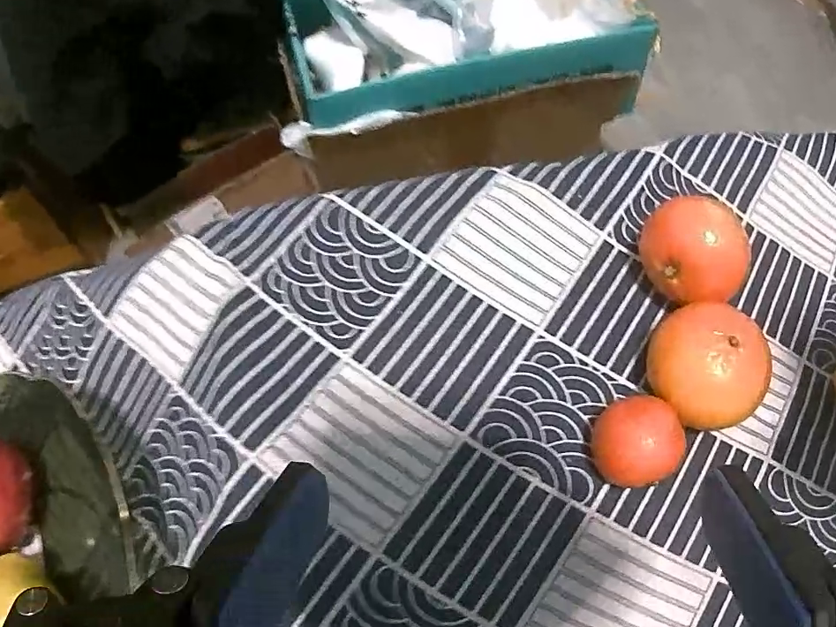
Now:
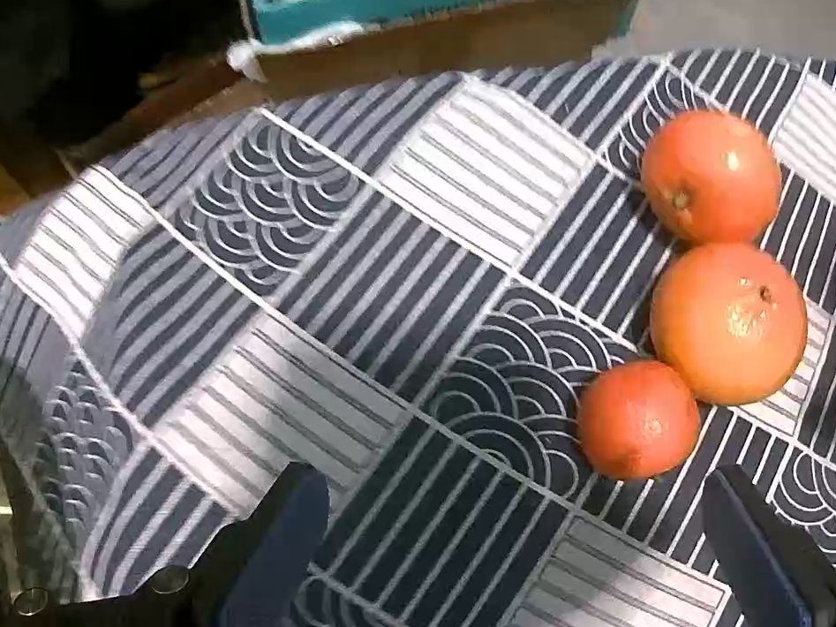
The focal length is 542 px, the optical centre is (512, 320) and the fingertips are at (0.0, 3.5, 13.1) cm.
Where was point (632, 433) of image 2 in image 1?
[633, 449]
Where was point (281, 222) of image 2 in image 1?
[353, 289]
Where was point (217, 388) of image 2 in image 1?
[306, 419]
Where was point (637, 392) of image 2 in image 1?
[638, 419]
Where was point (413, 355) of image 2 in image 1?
[462, 395]
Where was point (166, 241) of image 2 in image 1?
[255, 302]
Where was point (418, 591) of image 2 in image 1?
[468, 577]
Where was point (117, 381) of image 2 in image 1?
[219, 413]
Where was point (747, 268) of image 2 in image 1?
[722, 322]
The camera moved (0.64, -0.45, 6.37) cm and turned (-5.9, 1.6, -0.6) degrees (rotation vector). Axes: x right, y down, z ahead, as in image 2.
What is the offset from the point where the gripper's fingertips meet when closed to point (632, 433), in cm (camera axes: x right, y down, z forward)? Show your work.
Same point in image 1: (633, 449)
Lens distortion: small
Without the rotation = (633, 449) rotated by (5.9, -1.6, 0.6) degrees = (614, 392)
Shift in y = 392 - 433 = -41 px
Pixels from centre = 392 - 320 = 72 px
Depth = (focal length * move down - pixels from centre * move ahead) / shift = (542 * (-0.45) - 72 * 6.37) / (-41) = (-243.9 - 458.64) / (-41) = -702.54 / (-41) = 17.1 cm
Right of the camera ≈ 3.9 cm
Down from the camera ≈ 3.7 cm
From the fingertips = (right, down, depth) - fingertips = (3.9, 3.7, 17.1) - (0.0, 3.5, 13.1) = (3.9, 0.2, 4.0) cm
Between the fingers? no
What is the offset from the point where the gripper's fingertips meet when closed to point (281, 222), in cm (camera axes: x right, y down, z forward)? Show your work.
Same point in image 1: (353, 289)
Lens distortion: too large to triangulate
Depth ≈ 22.3 cm
Right of the camera ≈ -10.3 cm
Down from the camera ≈ -4.4 cm
From the fingertips = (right, down, depth) - fingertips = (-10.3, -4.4, 22.3) - (0.0, 3.5, 13.1) = (-10.3, -7.9, 9.2) cm
Between the fingers? no
